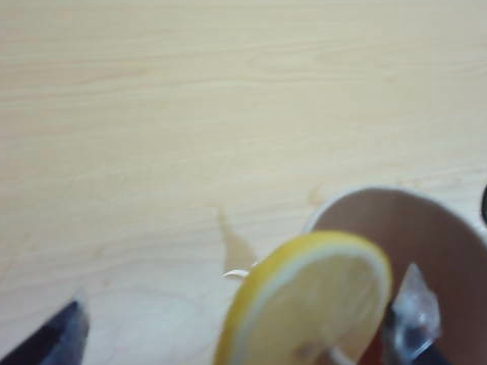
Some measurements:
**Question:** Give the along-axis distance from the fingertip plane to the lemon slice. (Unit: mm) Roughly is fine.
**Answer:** 16 millimeters

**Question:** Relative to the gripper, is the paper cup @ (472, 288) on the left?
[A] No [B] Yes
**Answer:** A

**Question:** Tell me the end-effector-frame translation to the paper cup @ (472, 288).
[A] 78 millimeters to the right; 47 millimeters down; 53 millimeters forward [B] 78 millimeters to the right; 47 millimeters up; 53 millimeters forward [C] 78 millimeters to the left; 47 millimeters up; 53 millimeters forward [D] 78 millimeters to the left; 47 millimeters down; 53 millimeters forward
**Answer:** A

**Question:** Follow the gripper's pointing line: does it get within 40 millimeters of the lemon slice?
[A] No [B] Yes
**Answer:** B

